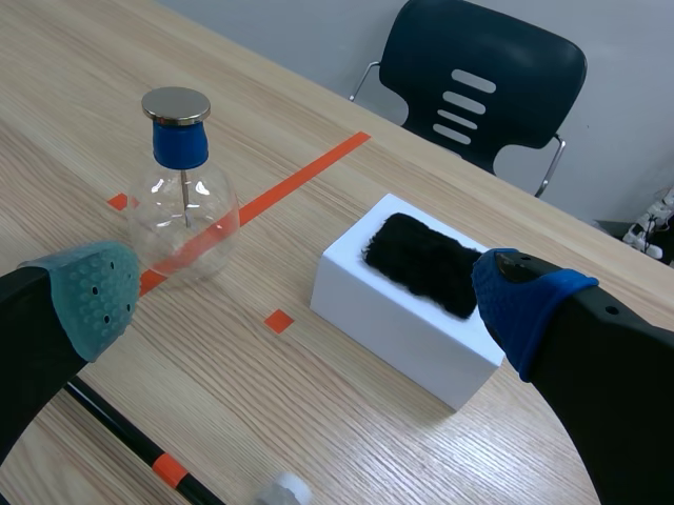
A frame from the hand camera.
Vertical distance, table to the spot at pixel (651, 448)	26.3 centimetres
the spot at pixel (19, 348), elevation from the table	24.0 centimetres
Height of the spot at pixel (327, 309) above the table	1.8 centimetres
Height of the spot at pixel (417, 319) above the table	7.4 centimetres
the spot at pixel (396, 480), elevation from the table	0.0 centimetres
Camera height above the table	32.1 centimetres
